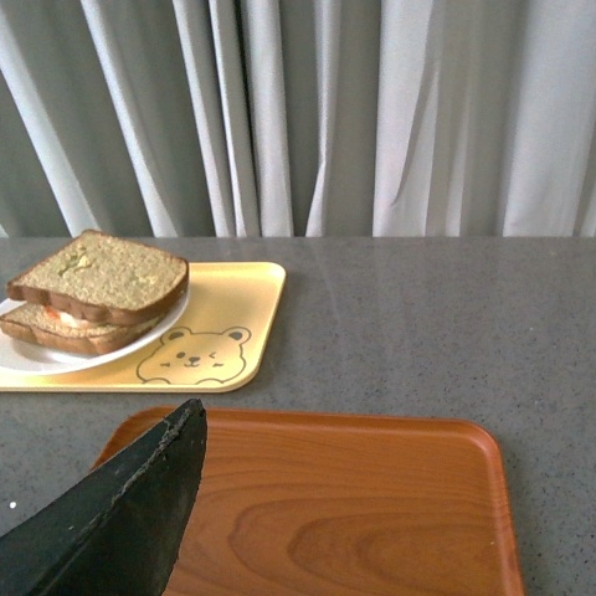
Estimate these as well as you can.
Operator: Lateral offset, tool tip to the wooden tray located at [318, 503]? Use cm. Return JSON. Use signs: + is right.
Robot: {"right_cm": -5}
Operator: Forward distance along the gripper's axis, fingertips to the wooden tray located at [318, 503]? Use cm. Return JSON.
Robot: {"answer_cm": 16}
